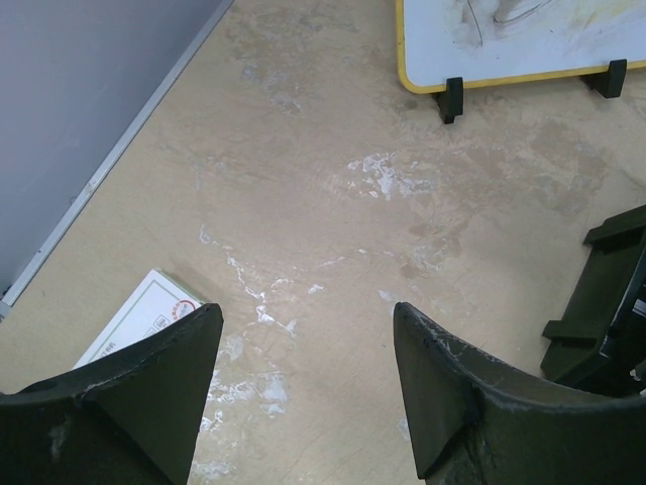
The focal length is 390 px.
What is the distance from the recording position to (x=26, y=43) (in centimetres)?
27.0

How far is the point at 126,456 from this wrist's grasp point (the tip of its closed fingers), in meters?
0.081

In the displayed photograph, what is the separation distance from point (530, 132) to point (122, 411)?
392 mm

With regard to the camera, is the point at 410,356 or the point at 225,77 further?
the point at 225,77

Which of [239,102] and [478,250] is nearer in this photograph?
[478,250]

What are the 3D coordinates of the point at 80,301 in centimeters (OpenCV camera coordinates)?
(-21.3, 4.8, 33.4)

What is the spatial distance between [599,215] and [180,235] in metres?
0.373

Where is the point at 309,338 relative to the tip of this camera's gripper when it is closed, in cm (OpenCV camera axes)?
(-0.7, 5.3, 17.9)

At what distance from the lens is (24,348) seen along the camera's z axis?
32.7 cm

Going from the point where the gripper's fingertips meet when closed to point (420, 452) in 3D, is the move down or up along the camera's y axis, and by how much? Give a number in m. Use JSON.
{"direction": "down", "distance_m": 0.032}

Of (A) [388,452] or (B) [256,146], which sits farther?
(B) [256,146]

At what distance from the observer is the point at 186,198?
13.82 inches

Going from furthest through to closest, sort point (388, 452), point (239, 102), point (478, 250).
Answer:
point (239, 102) → point (478, 250) → point (388, 452)

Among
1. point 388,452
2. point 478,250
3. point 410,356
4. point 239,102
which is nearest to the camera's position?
point 410,356

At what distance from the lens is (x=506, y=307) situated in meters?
0.332

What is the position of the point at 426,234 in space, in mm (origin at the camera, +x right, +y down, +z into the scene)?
(86, -10, 344)

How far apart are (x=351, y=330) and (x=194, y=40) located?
12.91 inches

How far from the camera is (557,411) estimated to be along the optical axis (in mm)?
45

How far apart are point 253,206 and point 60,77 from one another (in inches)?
7.06

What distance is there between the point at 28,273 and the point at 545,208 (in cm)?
46.6

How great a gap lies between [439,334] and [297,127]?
0.970ft

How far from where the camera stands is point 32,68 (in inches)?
11.08

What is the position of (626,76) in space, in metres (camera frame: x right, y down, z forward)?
(0.287, -0.163, 0.374)

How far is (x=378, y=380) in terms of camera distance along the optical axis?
12.63 inches

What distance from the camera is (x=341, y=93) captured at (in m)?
0.371

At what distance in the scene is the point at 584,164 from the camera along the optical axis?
14.05 inches

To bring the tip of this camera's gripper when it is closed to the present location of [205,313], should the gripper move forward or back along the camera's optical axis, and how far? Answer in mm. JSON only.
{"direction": "back", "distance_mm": 20}
